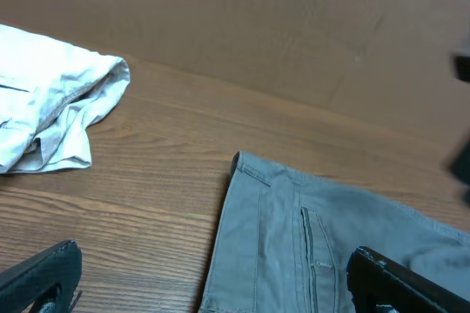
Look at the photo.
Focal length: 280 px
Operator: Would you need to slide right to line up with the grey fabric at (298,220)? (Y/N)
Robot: Y
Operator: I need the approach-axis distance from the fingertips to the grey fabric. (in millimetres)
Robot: 174 millimetres
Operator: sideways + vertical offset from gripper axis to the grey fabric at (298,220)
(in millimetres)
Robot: right: 88 millimetres and down: 124 millimetres
